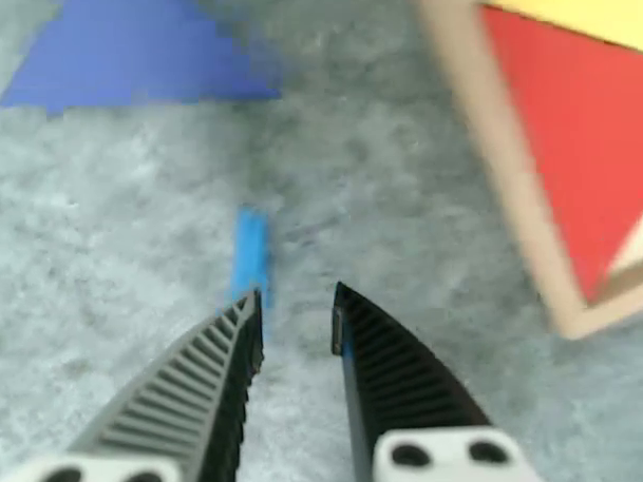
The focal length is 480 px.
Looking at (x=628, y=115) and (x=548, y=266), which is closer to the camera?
(x=628, y=115)

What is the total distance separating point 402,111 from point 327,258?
0.05 meters

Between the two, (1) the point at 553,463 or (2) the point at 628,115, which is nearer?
(2) the point at 628,115

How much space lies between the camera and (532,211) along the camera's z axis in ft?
0.46

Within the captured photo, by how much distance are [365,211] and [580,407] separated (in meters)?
0.12

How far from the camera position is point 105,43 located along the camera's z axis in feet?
0.39

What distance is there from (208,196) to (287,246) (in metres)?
0.03

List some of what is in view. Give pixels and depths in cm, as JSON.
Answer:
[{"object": "dark blue triangle", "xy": [138, 51], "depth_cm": 11.9}]

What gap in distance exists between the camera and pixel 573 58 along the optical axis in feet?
0.40

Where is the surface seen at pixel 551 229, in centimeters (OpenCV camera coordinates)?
(6.8, -0.3, 14.3)

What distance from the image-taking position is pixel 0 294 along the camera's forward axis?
15.0 cm

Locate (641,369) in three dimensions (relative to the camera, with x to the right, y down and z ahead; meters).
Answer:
(0.117, 0.047, 0.176)

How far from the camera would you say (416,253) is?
0.492 ft

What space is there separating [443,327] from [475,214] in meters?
0.04

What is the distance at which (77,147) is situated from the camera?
0.428 ft

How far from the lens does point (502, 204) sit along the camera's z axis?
5.66 inches

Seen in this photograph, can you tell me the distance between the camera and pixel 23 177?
0.13m

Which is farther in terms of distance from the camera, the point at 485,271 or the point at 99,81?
the point at 485,271
